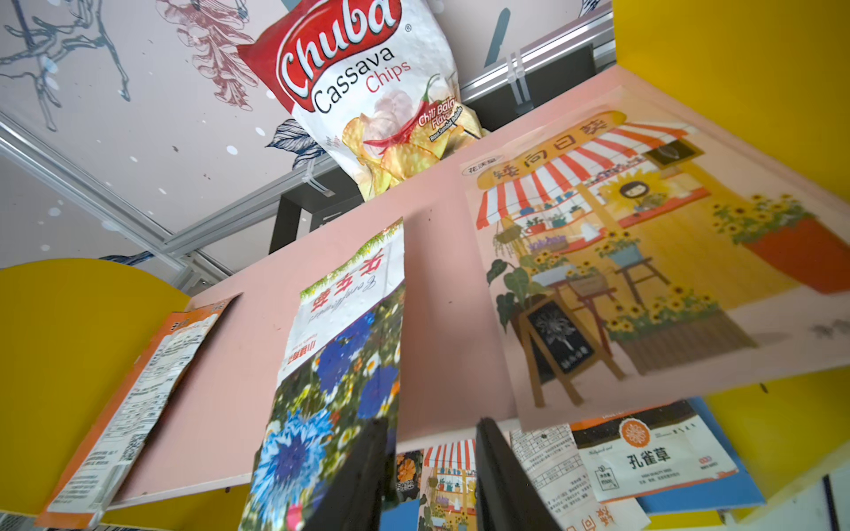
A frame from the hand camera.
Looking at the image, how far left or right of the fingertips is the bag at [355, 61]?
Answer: 6.5 cm left
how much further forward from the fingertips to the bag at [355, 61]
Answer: 24.4 cm
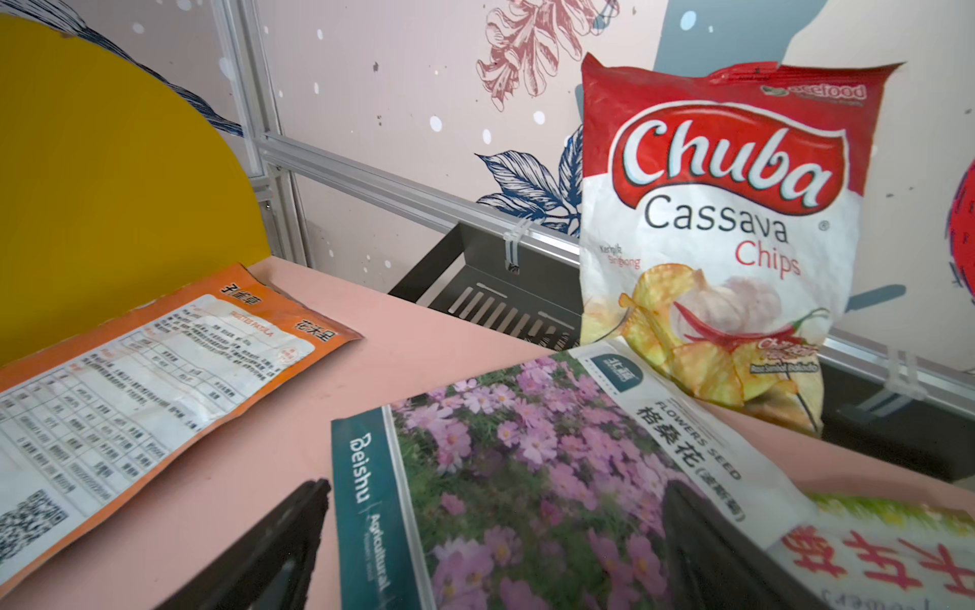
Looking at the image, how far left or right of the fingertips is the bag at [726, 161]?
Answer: 13.6 cm right
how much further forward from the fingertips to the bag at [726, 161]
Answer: 15.0 cm
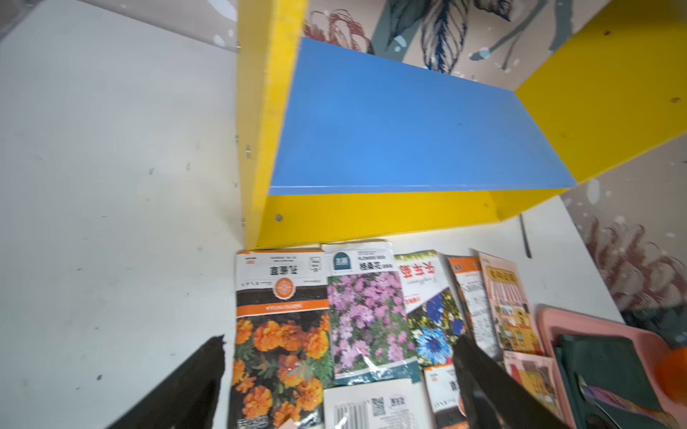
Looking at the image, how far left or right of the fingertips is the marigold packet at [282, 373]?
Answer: 5.9 cm left
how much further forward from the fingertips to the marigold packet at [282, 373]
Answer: 9.2 cm
